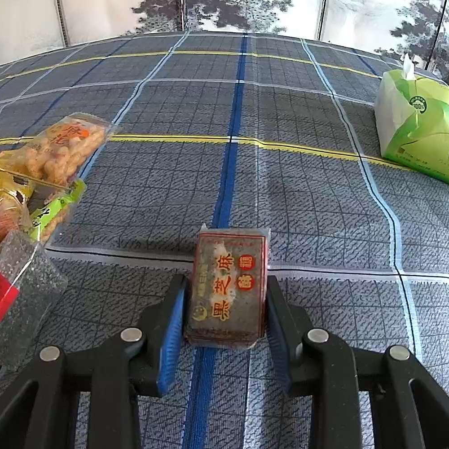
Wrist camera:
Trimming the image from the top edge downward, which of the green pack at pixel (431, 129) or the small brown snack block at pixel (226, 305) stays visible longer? The small brown snack block
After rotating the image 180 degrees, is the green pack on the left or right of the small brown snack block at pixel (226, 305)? Left
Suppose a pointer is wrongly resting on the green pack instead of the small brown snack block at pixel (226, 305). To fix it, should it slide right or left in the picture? Left
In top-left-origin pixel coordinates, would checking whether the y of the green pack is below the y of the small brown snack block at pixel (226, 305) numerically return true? Yes
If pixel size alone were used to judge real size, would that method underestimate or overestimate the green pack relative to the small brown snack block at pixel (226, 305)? Underestimate
